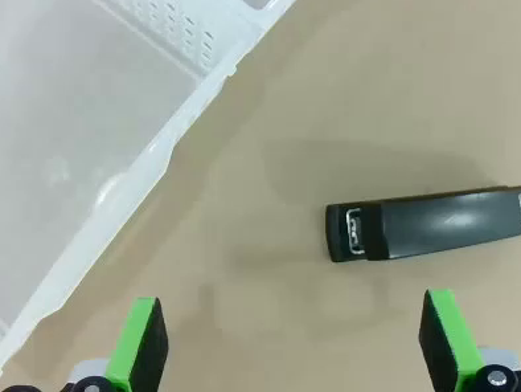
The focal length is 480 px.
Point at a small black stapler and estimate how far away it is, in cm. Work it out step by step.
Pixel: (431, 223)
Edges: (427, 195), (433, 251)
Size in pixels = √((433 − 427)² + (251 − 195)²) = 56 px
Real size ≈ 2.7 cm
Depth = focal length × real size ÷ size in pixels = 480 × 2.7 ÷ 56 = 23.1 cm
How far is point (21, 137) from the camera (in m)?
0.245
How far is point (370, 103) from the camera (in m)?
0.281
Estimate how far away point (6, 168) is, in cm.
24.1
